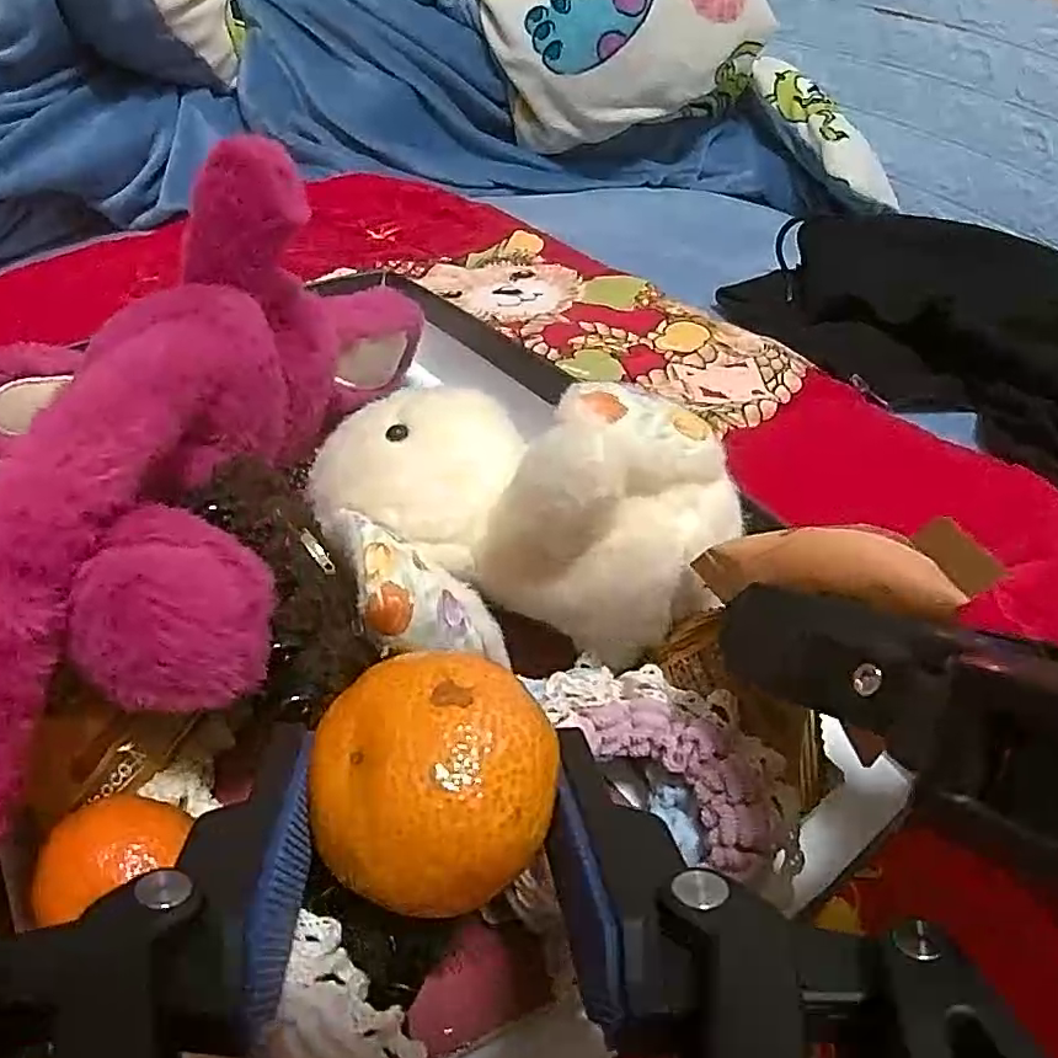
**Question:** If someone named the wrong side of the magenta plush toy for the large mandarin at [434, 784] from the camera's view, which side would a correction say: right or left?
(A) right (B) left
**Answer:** (A)

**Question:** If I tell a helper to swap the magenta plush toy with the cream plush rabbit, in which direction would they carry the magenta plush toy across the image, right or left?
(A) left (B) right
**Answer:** (B)

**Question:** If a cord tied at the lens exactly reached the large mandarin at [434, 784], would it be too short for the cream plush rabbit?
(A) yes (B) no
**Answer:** (A)

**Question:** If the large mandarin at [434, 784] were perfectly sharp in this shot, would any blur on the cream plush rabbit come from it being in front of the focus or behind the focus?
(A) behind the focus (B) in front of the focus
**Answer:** (A)

